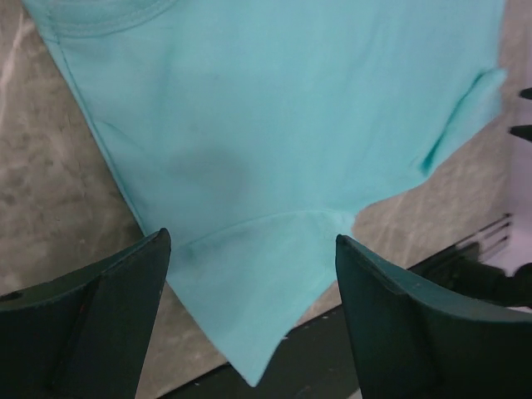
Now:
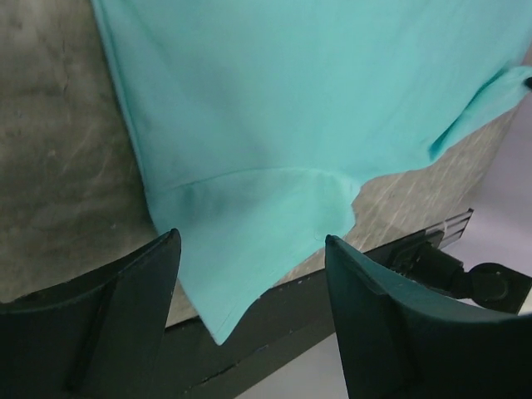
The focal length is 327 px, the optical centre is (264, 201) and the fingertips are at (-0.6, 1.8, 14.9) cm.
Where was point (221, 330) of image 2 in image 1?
[252, 371]
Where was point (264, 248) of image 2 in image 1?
[276, 289]
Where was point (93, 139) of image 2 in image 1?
[110, 225]
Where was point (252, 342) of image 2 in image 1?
[290, 383]
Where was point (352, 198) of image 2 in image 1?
[349, 228]
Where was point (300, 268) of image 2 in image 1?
[321, 304]
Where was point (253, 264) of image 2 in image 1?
[268, 305]
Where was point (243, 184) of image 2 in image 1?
[237, 235]
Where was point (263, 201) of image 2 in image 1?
[261, 247]
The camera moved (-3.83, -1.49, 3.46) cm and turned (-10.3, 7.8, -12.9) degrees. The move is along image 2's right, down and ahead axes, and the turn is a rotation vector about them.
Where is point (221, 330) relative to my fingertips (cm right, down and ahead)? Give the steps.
Match in image 1: (252, 371)
Lens distortion: small
With the camera's turn undone = (252, 371) rotated by (10.3, -7.8, 12.9) degrees = (180, 294)
Shift in x = 180 - 221 = -41 px
Pixels from centre = 180 - 264 = -84 px
Depth = (focal length × move right - pixels from centre × move ahead) / shift = (327 × (-3.83) - (-84) × 3.46) / (-41) = (-1252.41 - (-290.64)) / (-41) = -961.77 / (-41) = 23.5 cm
Right of the camera = (x - centre x) × depth / focal length = (221 - 264) × 23.5 / 327 = -3.1 cm
Down from the camera = (y - centre y) × depth / focal length = (330 - 201) × 23.5 / 327 = 9.3 cm
Offset = (right, down, depth) - fingertips = (-3.1, 9.3, 23.5) - (-0.6, 1.8, 14.9) = (-2.5, 7.5, 8.6) cm
If I closed now, would that point be between the fingertips? no
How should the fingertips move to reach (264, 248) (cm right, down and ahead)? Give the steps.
Match in image 1: (276, 289)
Lens distortion: small
With the camera's turn undone = (276, 289) rotated by (10.3, -7.8, 12.9) degrees = (219, 225)
Shift in x = 219 - 264 = -45 px
Pixels from centre = 219 - 264 = -45 px
Depth = (focal length × move right - pixels from centre × move ahead) / shift = (327 × (-3.83) - (-45) × 3.46) / (-45) = (-1252.41 - (-155.7)) / (-45) = -1096.71 / (-45) = 24.4 cm
Right of the camera = (x - centre x) × depth / focal length = (264 - 264) × 24.4 / 327 = 0.0 cm
Down from the camera = (y - centre y) × depth / focal length = (248 - 201) × 24.4 / 327 = 3.5 cm
Offset = (right, down, depth) - fingertips = (0.0, 3.5, 24.4) - (-0.6, 1.8, 14.9) = (0.6, 1.7, 9.5) cm
If I closed now, would that point be between the fingertips? no
